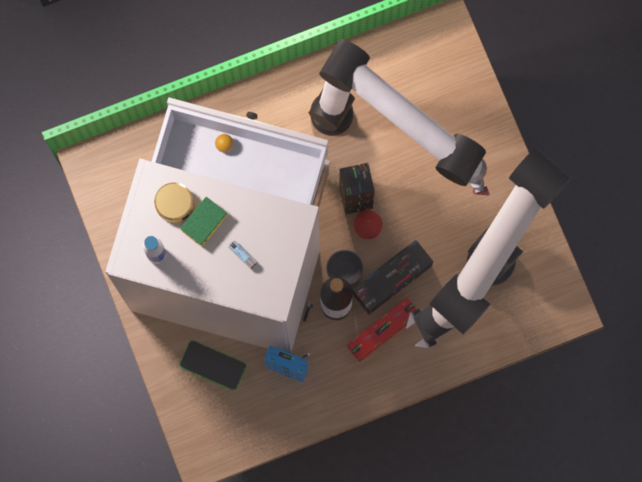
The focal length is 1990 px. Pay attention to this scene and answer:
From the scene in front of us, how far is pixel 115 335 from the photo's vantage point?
5729mm

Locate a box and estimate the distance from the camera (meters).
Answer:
(392,277), 4.831 meters

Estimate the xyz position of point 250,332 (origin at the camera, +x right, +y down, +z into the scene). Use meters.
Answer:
(-0.165, 0.216, 4.674)

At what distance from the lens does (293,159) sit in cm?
454.8

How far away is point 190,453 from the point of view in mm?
4825

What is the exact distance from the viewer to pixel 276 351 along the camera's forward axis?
15.429 ft

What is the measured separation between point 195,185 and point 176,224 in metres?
0.098

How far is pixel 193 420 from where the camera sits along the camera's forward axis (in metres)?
4.840

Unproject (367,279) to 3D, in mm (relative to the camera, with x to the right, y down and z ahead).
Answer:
(112, 95, 4830)

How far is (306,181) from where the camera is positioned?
453.8cm

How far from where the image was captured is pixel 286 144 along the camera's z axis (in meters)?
4.500

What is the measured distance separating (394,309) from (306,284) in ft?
0.780

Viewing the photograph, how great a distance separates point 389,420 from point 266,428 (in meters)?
0.908

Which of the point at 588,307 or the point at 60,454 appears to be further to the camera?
the point at 60,454

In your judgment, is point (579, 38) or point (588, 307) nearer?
point (588, 307)

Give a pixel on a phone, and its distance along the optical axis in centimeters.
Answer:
(213, 365), 485.7 centimeters

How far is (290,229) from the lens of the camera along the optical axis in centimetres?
438.9

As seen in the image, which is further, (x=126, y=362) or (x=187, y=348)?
(x=126, y=362)

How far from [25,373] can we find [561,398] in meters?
1.539
